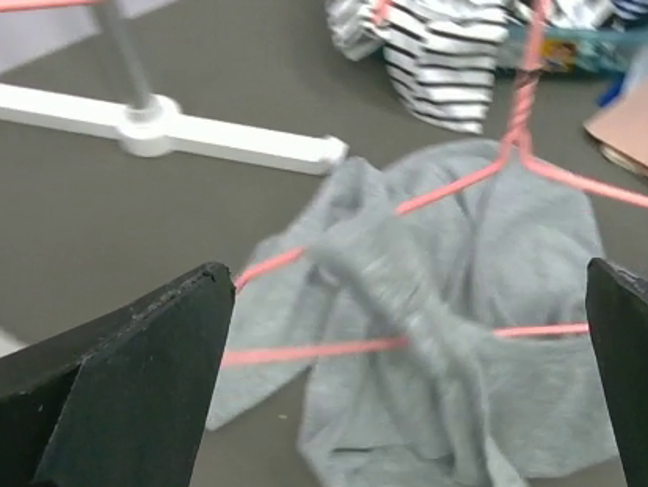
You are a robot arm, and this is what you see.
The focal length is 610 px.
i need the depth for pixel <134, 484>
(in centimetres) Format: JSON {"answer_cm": 10.6}
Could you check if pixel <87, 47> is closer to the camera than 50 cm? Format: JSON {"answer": false}
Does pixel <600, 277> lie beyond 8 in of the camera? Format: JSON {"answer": false}
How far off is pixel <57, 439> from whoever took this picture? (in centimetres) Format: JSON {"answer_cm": 8.4}
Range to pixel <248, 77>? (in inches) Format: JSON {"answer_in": 25.7}
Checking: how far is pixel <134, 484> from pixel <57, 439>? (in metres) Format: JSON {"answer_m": 0.026}
